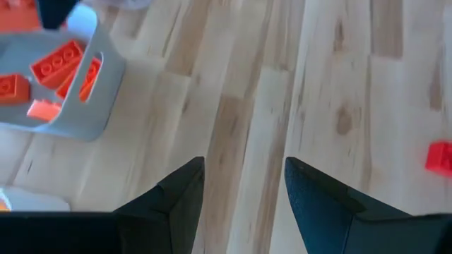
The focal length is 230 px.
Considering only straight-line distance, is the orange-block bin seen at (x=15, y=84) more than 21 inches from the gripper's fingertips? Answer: no
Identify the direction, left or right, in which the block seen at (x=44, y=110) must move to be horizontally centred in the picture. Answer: right
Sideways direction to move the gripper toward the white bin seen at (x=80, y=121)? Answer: left
